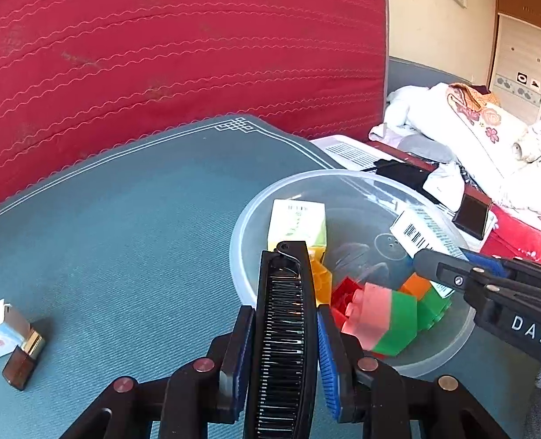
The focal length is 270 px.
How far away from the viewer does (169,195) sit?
12.75 inches

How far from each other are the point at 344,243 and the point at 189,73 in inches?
20.79

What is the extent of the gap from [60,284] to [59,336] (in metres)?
0.063

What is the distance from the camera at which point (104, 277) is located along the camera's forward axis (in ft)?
0.728

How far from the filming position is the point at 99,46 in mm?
385

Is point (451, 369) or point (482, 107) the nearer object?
point (451, 369)

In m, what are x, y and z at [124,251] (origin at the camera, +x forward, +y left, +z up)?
(0.250, 0.152, -0.030)

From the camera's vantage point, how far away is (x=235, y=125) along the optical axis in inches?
20.37

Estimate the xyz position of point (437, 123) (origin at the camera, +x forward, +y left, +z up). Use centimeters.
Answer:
(91.3, -68.1, 41.7)

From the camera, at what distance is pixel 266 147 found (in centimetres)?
43.5

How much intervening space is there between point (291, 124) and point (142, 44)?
0.487 meters

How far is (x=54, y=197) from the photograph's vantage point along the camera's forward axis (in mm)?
329

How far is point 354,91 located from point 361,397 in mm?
1026

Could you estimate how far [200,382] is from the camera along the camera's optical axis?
2.56 inches

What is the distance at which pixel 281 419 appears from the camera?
0.075 meters

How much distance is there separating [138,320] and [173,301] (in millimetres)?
34

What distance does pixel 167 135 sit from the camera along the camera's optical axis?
483 mm

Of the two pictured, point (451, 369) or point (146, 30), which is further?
point (146, 30)

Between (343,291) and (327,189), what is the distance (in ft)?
0.427

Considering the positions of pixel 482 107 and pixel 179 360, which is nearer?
pixel 179 360

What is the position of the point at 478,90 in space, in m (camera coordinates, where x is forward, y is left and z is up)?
(1.193, -1.298, 0.871)

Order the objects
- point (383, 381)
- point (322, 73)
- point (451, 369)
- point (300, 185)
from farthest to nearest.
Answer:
point (322, 73) → point (300, 185) → point (451, 369) → point (383, 381)

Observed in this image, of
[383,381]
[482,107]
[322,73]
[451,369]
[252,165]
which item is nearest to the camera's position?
[383,381]
